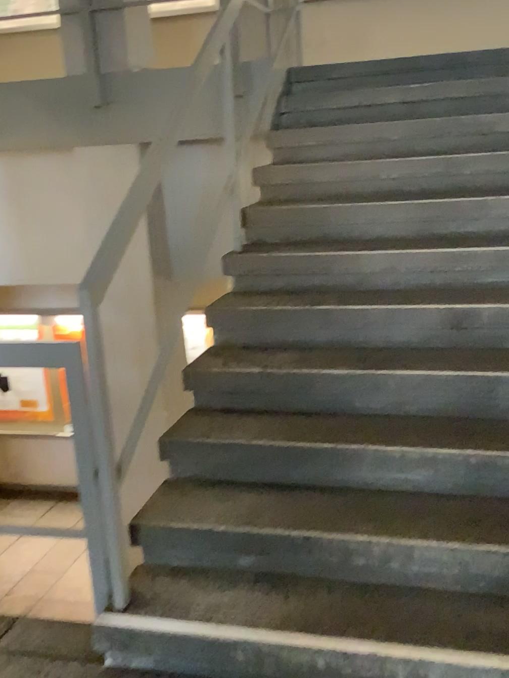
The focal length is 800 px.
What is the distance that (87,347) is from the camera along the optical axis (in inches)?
86.3

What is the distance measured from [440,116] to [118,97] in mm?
1723

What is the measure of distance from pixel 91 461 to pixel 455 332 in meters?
1.38

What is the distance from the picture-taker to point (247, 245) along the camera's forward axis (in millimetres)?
3624

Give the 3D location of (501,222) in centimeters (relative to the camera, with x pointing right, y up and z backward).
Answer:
(103, 49, -336)

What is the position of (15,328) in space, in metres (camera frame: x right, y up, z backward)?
(-0.70, 0.03, -2.38)

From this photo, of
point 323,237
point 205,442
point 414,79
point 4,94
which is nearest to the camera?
point 205,442

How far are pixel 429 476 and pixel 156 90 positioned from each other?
2.76m

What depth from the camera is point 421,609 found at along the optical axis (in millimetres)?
2230

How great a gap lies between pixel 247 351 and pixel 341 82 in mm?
1918

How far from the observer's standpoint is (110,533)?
2.38 meters

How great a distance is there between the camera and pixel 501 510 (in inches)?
92.8

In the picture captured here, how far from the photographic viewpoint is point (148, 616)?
7.51ft

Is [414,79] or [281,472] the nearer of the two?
[281,472]

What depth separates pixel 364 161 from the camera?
3.76 m

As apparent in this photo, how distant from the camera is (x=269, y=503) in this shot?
2532 millimetres

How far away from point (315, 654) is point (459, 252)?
1774 millimetres

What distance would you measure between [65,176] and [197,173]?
2.89 feet

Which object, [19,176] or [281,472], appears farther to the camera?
[19,176]

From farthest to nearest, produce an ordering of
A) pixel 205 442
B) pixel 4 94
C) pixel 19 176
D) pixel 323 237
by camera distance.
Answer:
pixel 19 176
pixel 4 94
pixel 323 237
pixel 205 442

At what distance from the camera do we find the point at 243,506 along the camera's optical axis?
253cm

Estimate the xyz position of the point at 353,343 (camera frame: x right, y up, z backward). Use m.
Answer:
(0.36, -0.02, -2.96)
